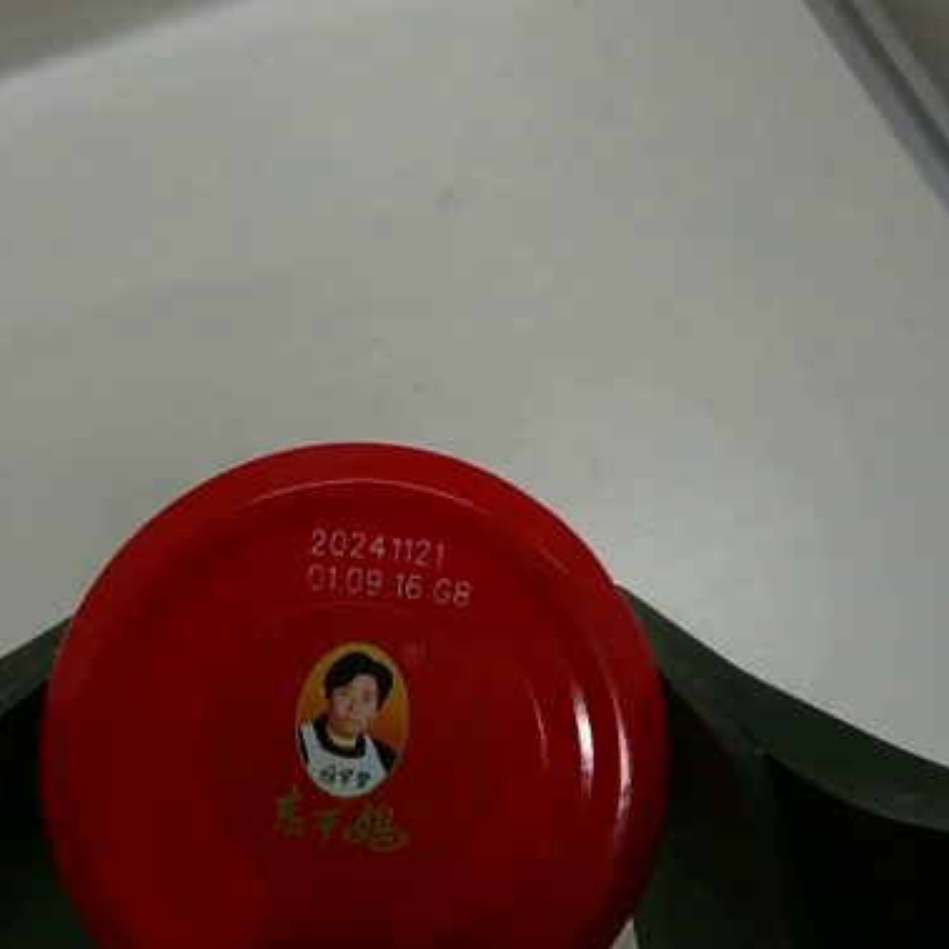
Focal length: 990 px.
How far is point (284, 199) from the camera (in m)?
0.407
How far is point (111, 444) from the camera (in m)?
0.375
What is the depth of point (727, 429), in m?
0.365
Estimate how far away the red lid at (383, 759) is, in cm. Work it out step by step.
Physical size ≈ 6.3 cm
Edge pixels: (45, 722), (665, 790)
Size in pixels = sqrt((665 - 45)^2 + (790 - 722)^2) = 624 px
Depth = focal length * physical size / size in pixels = 990 * 6.3 / 624 = 10.0 cm
